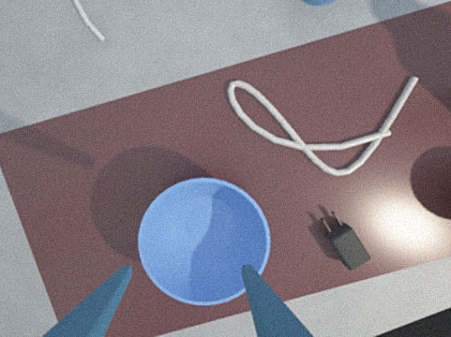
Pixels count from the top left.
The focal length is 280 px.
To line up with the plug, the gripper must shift right.
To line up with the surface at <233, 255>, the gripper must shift right.
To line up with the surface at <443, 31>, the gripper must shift right.
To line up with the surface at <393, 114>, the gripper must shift right.
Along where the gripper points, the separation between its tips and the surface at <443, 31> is 10.6 cm.
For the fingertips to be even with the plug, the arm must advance 9.0 cm.
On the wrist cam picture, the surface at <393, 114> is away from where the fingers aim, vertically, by 10.2 cm up.
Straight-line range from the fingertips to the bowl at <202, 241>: 11.4 cm.
